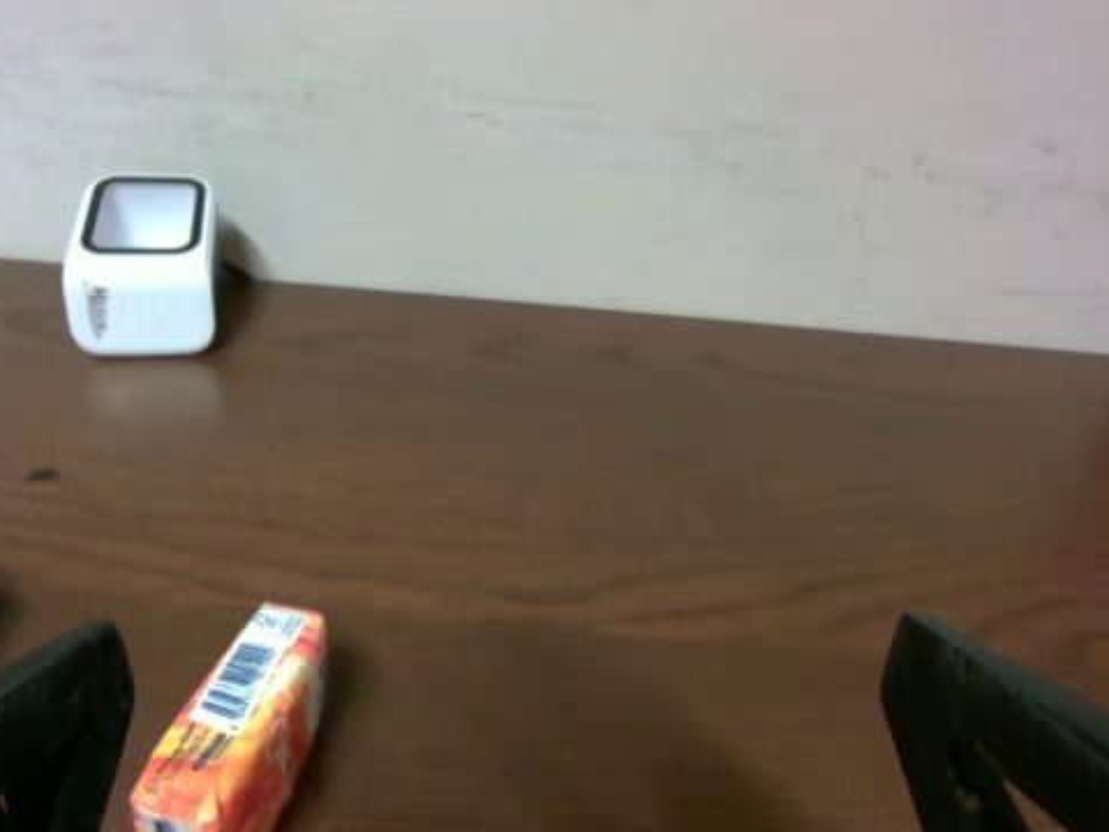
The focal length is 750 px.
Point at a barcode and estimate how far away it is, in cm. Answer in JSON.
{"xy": [234, 689], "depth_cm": 21.3}
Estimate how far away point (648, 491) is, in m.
0.396
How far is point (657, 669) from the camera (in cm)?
29.6
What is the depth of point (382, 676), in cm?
28.3
